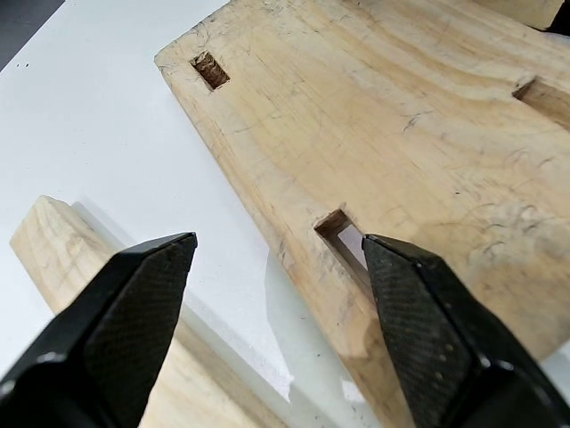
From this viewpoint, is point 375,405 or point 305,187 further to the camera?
point 305,187

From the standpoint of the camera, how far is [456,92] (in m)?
0.120

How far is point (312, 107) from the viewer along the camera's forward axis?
13.0 centimetres

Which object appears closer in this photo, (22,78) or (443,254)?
(443,254)

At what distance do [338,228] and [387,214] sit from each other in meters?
0.020

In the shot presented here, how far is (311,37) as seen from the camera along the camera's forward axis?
0.493ft

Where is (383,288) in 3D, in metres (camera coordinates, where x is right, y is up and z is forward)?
(0.030, -0.018, 0.081)

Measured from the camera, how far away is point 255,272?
0.132 m

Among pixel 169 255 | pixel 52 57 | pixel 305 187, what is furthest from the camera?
pixel 52 57

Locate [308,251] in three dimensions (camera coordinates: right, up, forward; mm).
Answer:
(9, -9, 105)

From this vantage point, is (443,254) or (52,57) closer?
(443,254)

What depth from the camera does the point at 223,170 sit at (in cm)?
13.3

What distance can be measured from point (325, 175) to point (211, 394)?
0.317ft

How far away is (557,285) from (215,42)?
197 millimetres

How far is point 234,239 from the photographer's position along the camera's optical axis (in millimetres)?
141

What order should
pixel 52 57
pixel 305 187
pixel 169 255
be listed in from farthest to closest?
1. pixel 52 57
2. pixel 305 187
3. pixel 169 255

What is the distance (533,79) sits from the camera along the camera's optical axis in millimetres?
113

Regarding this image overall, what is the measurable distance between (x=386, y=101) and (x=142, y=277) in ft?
0.408

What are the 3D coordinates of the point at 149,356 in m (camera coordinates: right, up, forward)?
(-0.035, -0.033, 0.069)

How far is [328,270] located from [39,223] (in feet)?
0.544

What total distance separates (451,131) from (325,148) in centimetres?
5.2

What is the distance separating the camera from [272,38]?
0.157 meters

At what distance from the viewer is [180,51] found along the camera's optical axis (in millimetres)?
159
